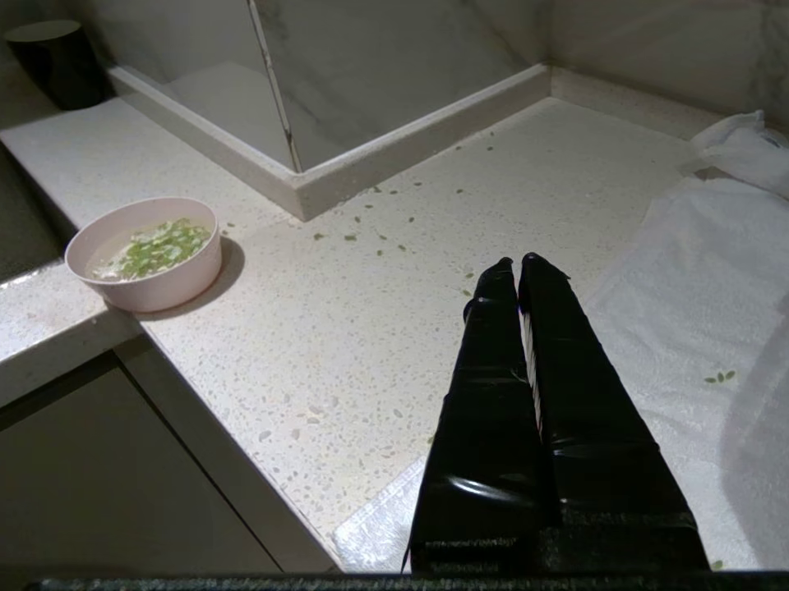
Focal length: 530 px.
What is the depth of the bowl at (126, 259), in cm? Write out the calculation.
Actual span ~ 12.2 cm
Opposite edges: (71, 271), (219, 241)
Apparent span = sqrt((219 - 71)**2 + (271 - 241)**2) = 151 px
Distance from the camera = focal length * actual span / apparent span = 530 * 12.2 / 151 = 42.8 cm
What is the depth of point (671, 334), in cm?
41.0
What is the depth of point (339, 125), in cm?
53.7
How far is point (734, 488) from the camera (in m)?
0.315
